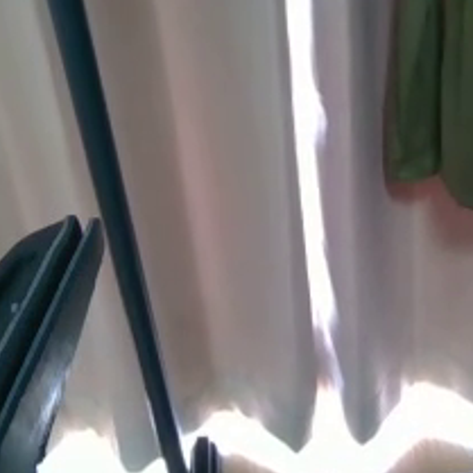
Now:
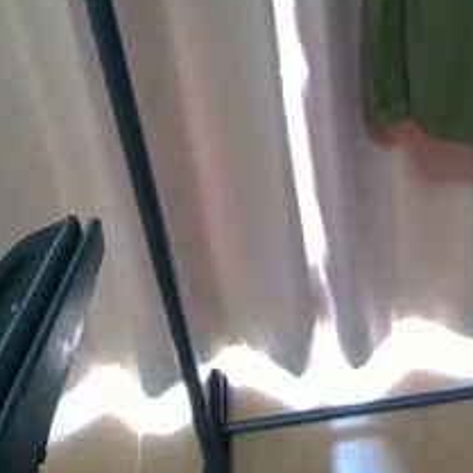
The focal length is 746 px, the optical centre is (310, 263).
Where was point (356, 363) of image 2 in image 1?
[362, 437]
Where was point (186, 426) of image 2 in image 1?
out of view
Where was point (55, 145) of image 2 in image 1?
[25, 194]
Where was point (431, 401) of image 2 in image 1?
out of view
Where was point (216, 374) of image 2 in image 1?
[203, 443]
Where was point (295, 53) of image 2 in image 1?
[310, 100]
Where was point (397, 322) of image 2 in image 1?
[407, 387]
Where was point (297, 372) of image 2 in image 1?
[295, 445]
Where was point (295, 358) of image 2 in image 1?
[293, 429]
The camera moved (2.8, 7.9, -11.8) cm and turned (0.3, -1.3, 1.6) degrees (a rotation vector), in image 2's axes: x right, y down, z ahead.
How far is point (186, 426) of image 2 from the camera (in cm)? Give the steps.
Same point in image 1: out of view, so can't triangulate
Estimated depth ≈ 104.2 cm
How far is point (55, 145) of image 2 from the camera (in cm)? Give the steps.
Same point in image 1: (25, 194)
Lens distortion: small
Without the rotation = (25, 194) rotated by (-0.3, 1.3, -1.6) degrees = (43, 206)
Parallax in y = 206 − 145 = 61 px
Pixels from centre = 206 − 263 = -57 px
Depth = (focal length × move down − pixels from centre × move ahead) / parallax = (746 × 7.9 − (-57) × (-11.8)) / 61 = (5893.4 − 672.6) / 61 = 5220.8 / 61 = 85.6 cm
